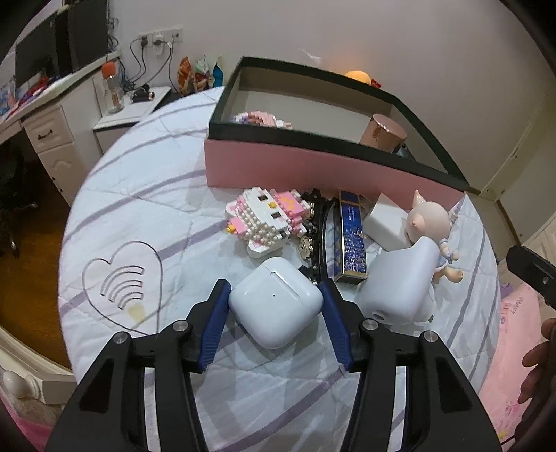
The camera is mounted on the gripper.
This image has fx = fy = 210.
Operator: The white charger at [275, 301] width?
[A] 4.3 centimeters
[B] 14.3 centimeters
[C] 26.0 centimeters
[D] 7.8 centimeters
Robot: A
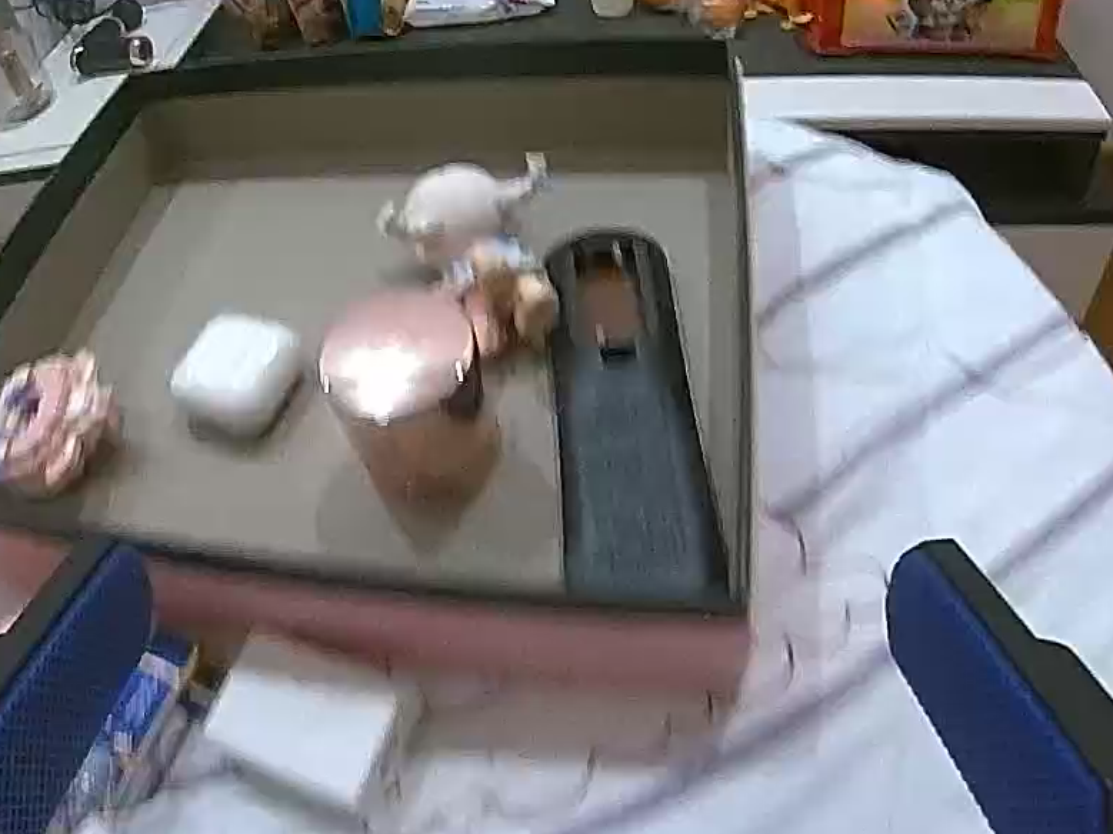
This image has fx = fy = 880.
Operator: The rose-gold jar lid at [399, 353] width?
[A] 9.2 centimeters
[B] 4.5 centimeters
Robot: B
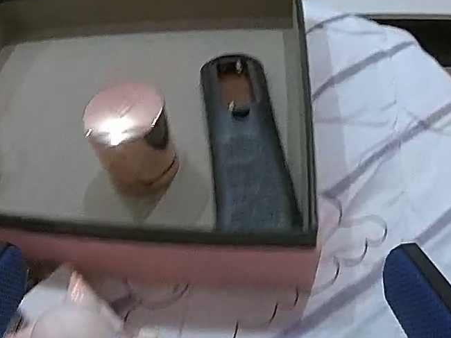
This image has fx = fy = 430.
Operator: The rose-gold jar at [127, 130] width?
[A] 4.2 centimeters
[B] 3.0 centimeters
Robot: A
